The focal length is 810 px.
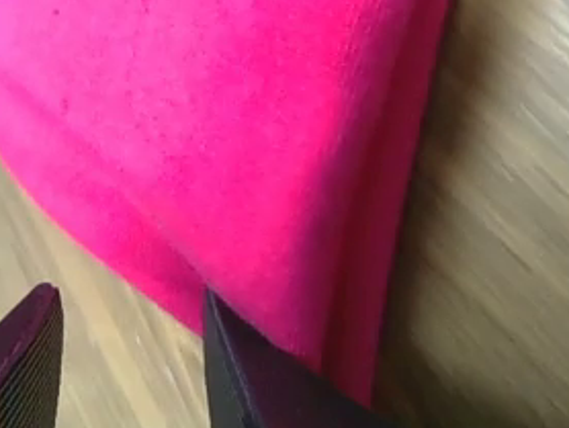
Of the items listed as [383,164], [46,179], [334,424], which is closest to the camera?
[334,424]

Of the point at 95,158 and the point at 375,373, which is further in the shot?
the point at 95,158

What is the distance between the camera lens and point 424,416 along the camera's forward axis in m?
0.12

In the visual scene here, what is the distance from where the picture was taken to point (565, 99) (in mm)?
87

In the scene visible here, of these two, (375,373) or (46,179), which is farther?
(46,179)

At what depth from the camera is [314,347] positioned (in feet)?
0.41

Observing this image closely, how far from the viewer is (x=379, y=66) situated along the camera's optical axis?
0.324 ft

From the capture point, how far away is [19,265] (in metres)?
0.26

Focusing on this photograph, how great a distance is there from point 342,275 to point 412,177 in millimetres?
18

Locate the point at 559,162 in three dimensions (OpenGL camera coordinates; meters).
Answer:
(0.029, 0.005, -0.090)

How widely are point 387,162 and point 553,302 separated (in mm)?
25

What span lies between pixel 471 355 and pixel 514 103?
3.5 centimetres

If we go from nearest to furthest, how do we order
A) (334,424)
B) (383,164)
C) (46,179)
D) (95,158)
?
(334,424), (383,164), (95,158), (46,179)

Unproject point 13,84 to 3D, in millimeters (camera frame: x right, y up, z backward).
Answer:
(-66, 31, -189)

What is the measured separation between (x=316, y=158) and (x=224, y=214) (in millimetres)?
25

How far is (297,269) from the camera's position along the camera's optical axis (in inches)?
4.63

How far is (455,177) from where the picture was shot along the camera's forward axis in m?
0.10

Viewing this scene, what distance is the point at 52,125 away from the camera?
0.581ft

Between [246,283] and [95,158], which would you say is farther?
[95,158]

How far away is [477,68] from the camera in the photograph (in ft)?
0.31

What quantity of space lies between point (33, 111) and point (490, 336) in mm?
120

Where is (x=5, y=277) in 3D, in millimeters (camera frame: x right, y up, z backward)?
(-99, -23, -278)

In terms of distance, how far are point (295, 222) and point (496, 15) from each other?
0.129 ft
